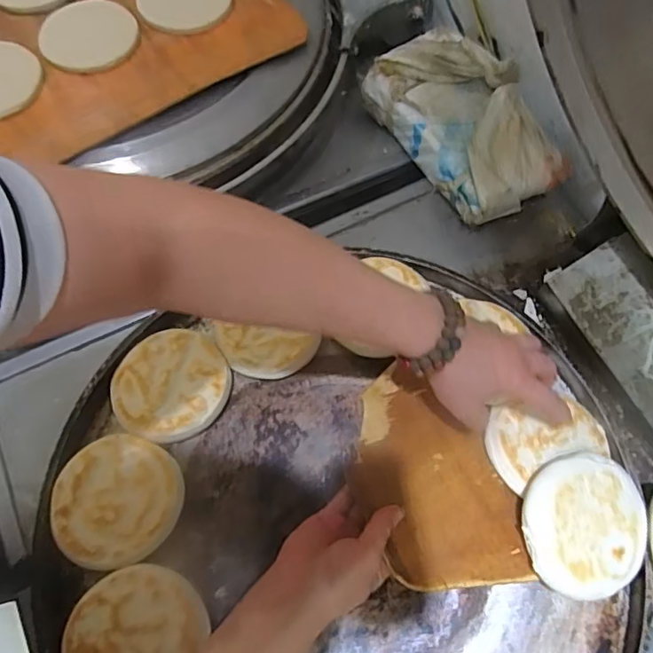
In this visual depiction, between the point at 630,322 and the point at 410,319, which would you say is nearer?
the point at 410,319

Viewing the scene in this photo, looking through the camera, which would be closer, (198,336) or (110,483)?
(110,483)

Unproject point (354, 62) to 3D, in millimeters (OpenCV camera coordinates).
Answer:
(42, -393, 789)

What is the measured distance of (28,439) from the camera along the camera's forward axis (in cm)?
56.5

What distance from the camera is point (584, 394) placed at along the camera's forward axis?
1.756ft

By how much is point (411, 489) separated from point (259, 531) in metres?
0.147

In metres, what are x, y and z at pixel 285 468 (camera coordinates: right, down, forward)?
(-0.041, 0.139, 0.522)

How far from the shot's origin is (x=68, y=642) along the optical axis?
0.436m

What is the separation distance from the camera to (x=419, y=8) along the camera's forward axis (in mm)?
739

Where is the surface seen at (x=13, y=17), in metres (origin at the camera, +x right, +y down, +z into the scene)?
(-0.377, -0.372, 0.639)

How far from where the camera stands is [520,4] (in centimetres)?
66.7

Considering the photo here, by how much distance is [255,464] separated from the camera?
1.712ft

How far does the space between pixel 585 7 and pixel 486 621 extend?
0.510 metres

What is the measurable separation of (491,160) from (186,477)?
486mm

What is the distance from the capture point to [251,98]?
1.960ft

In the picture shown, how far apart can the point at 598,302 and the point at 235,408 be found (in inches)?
15.91

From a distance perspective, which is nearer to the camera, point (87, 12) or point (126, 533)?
point (126, 533)

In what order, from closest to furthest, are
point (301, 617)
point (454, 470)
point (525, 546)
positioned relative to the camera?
point (301, 617)
point (525, 546)
point (454, 470)

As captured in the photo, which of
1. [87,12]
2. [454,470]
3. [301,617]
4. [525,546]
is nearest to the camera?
[301,617]

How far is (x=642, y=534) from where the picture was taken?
456mm

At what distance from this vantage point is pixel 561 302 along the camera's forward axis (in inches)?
23.48

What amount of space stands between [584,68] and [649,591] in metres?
0.443

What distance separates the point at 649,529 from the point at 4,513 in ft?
1.996
